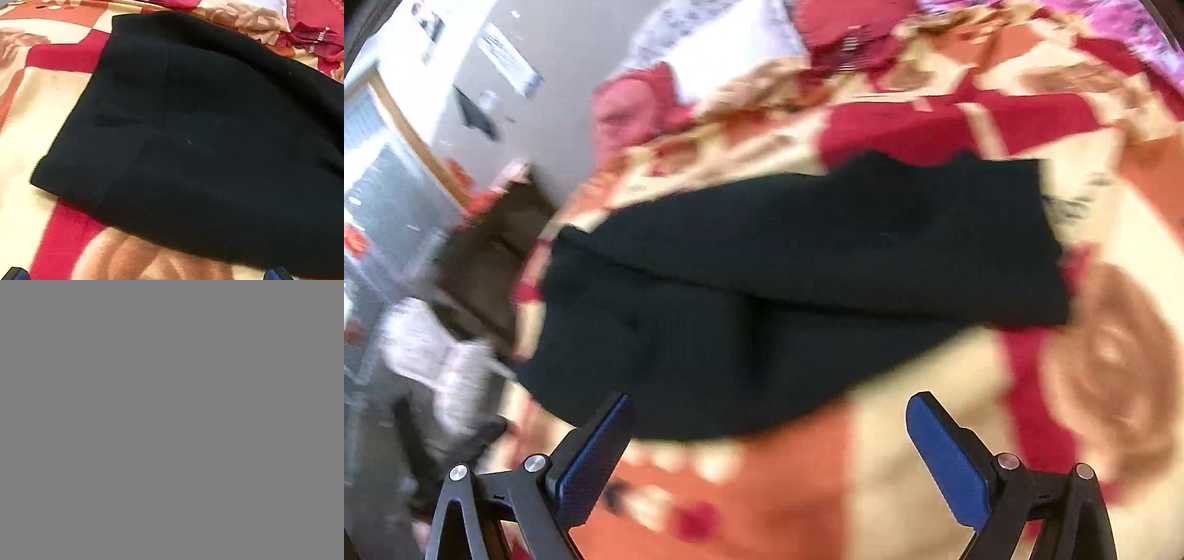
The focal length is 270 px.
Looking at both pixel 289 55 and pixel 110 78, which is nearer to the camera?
pixel 110 78

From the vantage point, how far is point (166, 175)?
0.612 ft

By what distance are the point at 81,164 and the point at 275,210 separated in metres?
0.141

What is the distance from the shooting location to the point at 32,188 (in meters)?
0.179

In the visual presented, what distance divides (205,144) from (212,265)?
0.307ft

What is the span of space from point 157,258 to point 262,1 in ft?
2.513

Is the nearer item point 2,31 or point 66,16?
point 2,31

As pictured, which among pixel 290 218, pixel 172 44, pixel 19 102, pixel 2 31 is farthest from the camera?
pixel 2 31

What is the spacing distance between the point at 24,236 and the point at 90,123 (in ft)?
0.331

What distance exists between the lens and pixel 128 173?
183mm

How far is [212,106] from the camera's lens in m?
0.242

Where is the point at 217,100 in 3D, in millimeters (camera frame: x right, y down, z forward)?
(41, -36, 243)

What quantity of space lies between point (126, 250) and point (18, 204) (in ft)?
0.273

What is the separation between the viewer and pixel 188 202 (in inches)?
6.84

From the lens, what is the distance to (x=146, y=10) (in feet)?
2.116

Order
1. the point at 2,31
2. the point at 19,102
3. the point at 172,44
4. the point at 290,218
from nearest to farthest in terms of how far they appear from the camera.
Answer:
the point at 290,218, the point at 19,102, the point at 172,44, the point at 2,31

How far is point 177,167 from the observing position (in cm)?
19.3

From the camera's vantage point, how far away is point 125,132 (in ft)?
0.692

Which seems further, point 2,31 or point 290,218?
point 2,31

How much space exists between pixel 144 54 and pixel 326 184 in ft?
0.654

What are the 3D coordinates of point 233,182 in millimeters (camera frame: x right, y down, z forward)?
(45, 29, 193)

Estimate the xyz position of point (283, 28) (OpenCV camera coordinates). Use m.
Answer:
(0.315, -0.323, 0.683)

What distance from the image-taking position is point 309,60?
708mm
